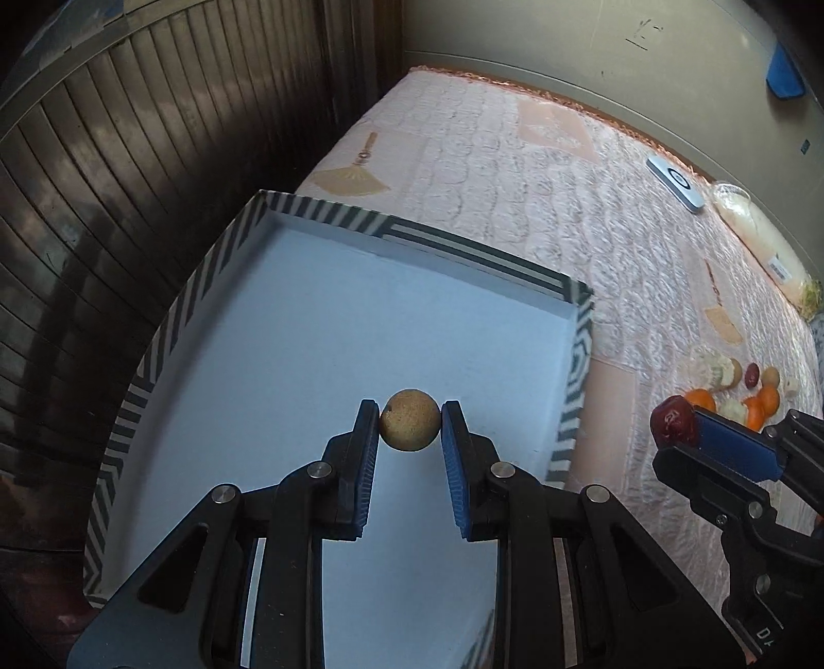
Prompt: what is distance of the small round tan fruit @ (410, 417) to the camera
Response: 11.3 cm

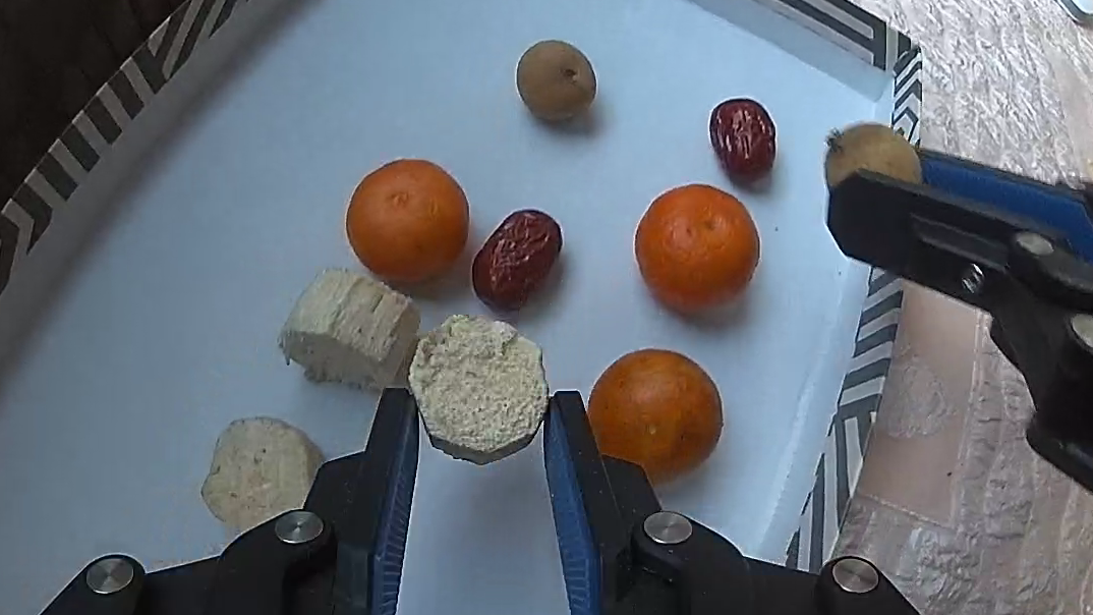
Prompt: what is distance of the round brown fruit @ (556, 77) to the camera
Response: 17.8 cm

